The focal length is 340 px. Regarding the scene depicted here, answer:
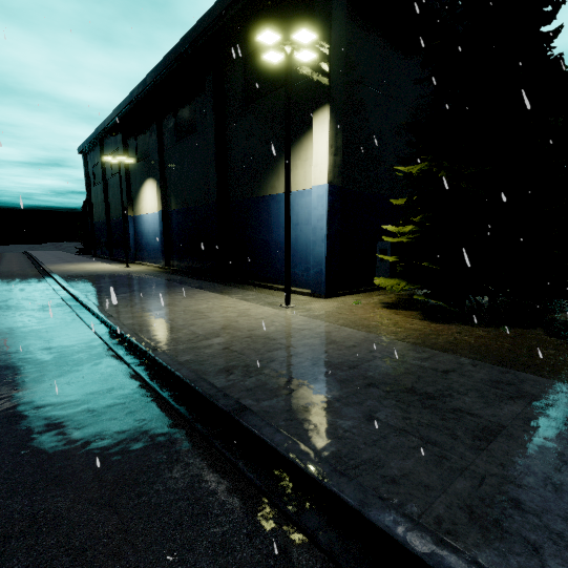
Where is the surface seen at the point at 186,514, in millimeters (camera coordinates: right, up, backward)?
(-1032, -2457, -3474)

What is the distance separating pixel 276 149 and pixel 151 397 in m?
15.5

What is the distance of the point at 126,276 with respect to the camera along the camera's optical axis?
23537 mm

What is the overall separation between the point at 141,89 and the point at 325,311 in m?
28.2

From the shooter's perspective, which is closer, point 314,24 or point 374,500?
point 374,500

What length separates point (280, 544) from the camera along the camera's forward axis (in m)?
3.10

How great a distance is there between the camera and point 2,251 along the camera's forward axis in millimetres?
66948

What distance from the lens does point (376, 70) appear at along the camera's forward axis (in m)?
17.3

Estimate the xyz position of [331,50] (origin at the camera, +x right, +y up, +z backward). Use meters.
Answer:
(2.01, 9.72, -14.57)

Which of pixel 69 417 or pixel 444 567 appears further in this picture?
pixel 69 417

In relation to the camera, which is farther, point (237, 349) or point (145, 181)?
point (145, 181)

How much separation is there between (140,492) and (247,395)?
218cm

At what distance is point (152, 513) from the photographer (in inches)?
138

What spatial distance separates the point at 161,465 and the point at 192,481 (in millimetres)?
567

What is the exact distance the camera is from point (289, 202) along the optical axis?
1358 cm

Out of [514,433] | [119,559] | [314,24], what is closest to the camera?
[119,559]

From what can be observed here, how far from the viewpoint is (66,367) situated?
7647 millimetres

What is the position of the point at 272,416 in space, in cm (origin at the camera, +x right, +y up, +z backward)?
(-17, -200, -496)

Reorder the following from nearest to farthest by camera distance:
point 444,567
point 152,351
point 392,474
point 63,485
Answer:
point 444,567 < point 392,474 < point 63,485 < point 152,351

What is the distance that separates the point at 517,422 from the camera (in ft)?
15.4

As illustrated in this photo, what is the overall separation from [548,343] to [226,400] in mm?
8879

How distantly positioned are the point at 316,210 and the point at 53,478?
543 inches

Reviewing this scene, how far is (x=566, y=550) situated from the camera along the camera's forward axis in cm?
268
